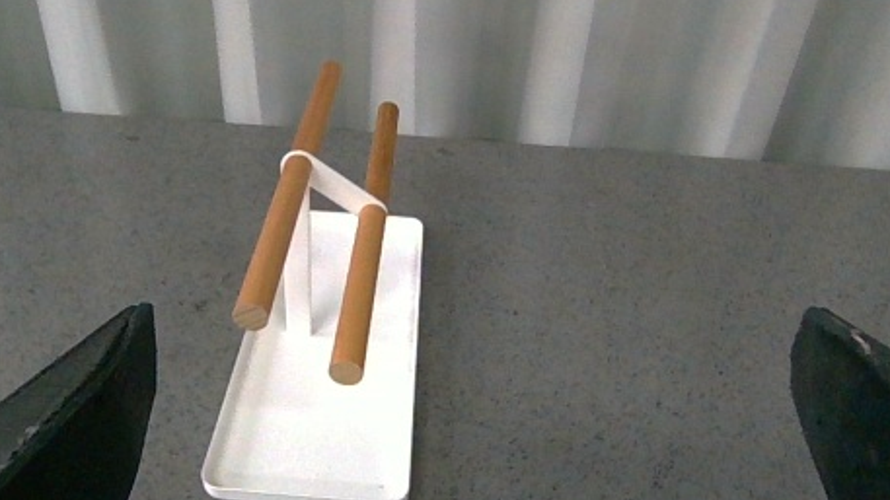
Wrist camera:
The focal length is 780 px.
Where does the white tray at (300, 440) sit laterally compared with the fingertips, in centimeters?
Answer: Left: 6.0cm.
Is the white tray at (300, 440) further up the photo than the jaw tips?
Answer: No.
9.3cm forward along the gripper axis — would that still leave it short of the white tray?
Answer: Yes.
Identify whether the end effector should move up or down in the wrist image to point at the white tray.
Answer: Down.
